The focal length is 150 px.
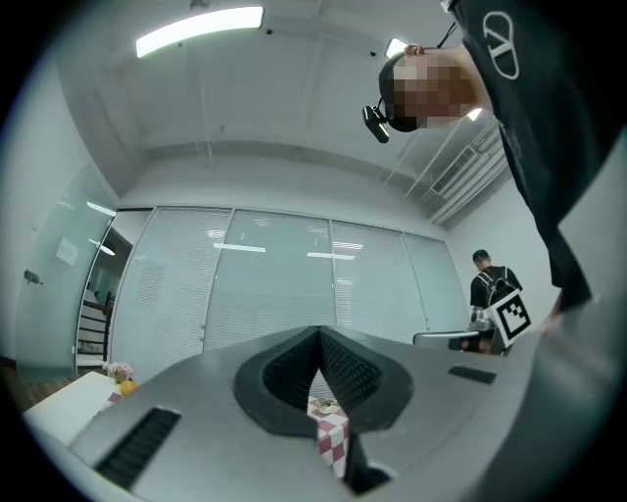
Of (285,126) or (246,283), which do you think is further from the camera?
(285,126)

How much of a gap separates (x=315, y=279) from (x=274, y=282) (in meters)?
0.355

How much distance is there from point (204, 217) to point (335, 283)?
1.497 metres

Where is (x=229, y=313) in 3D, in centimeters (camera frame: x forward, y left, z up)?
(99.1, 64.2, -48.4)

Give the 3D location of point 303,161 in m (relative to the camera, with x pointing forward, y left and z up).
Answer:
(2.042, 0.159, 1.351)

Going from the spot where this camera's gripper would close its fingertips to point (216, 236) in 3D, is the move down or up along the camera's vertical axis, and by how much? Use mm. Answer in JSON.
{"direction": "up", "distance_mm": 181}

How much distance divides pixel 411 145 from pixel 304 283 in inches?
91.48

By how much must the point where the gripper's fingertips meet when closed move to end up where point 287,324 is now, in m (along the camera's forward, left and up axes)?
(0.944, 0.208, -0.515)

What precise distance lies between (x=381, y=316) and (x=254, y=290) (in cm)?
115.7

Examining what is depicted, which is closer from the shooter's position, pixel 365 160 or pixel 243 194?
pixel 243 194

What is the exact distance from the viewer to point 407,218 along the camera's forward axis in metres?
2.076

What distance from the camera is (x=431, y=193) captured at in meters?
2.235

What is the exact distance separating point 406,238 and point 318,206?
127.7 centimetres

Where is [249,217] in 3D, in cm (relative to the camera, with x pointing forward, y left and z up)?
(144.2, 66.8, 34.2)

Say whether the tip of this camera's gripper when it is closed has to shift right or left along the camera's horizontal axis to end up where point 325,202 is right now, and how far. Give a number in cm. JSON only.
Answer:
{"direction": "right", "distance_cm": 14.2}

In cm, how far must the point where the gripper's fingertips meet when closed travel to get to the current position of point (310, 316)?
111.6

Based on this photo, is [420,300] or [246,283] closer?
[246,283]

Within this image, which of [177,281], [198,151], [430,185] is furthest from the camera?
[430,185]

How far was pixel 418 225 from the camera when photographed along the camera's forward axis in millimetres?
2078

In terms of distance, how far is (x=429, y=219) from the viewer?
226.1 cm

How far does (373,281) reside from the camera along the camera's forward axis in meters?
1.402

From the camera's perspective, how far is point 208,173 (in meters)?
1.615

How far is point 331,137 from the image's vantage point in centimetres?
169.4

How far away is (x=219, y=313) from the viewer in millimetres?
970

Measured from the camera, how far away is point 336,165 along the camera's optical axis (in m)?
2.087

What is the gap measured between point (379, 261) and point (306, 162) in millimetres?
1767

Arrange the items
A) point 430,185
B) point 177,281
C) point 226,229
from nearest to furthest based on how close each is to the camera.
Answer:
point 177,281, point 226,229, point 430,185
